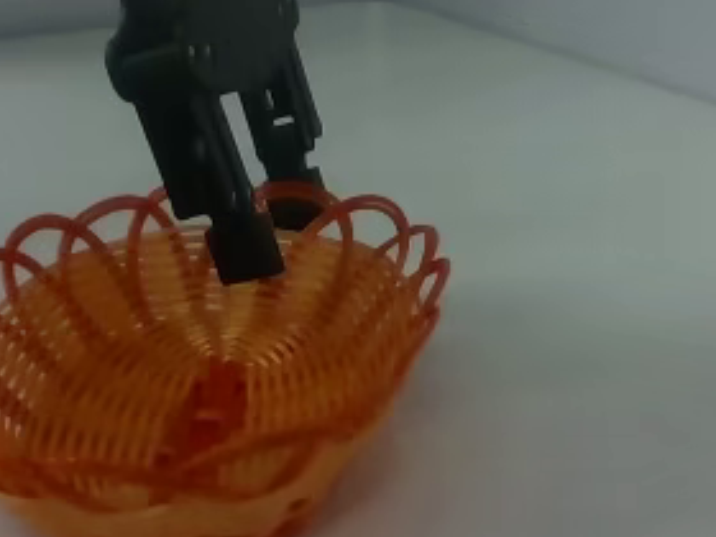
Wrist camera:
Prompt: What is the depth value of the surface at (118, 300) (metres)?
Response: 0.424 m

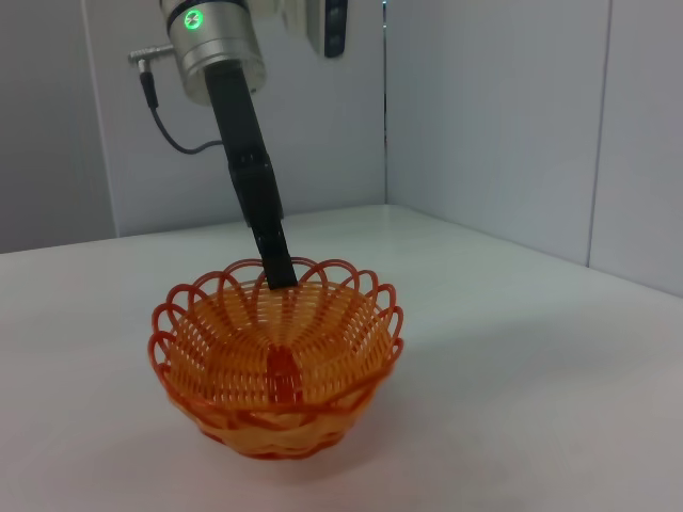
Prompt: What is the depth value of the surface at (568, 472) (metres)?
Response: 0.330 m

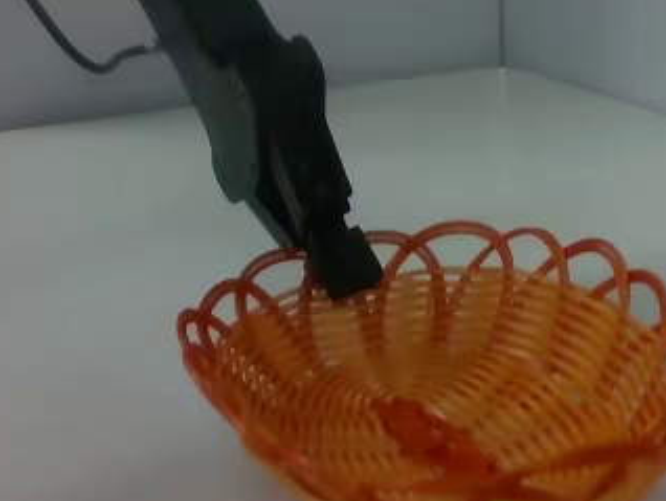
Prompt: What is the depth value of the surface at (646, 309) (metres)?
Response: 0.501 m

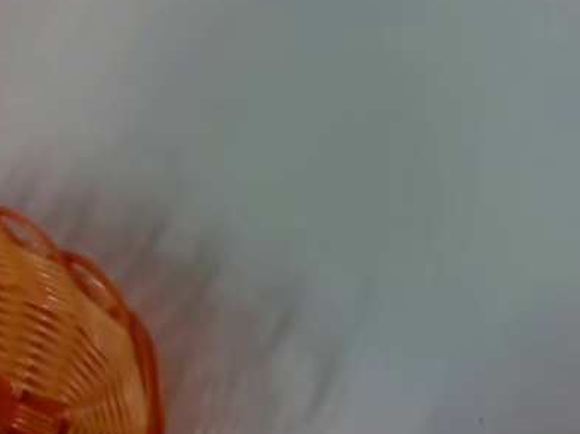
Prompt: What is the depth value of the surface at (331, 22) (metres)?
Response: 0.327 m

